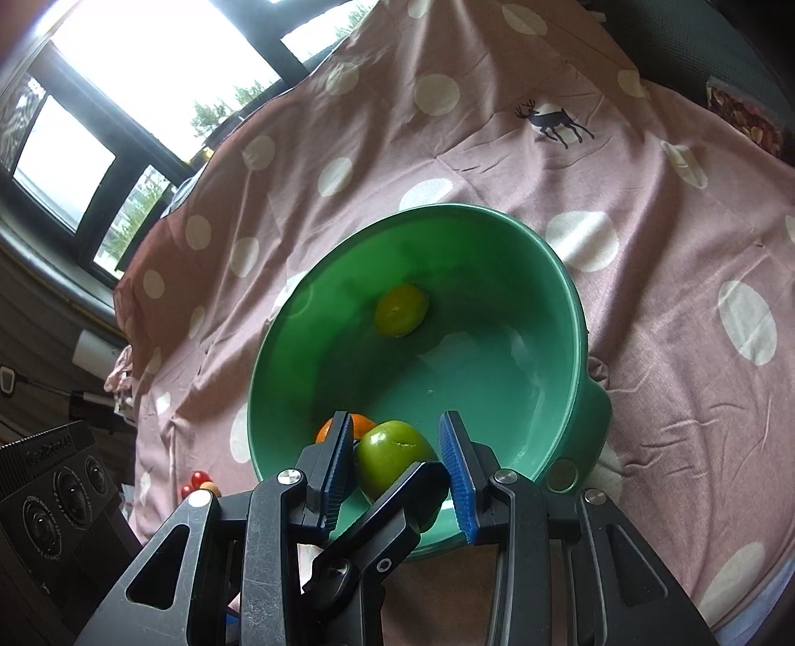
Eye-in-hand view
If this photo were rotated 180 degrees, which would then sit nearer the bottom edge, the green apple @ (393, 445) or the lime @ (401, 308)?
The lime
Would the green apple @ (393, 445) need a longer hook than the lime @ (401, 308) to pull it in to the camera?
No
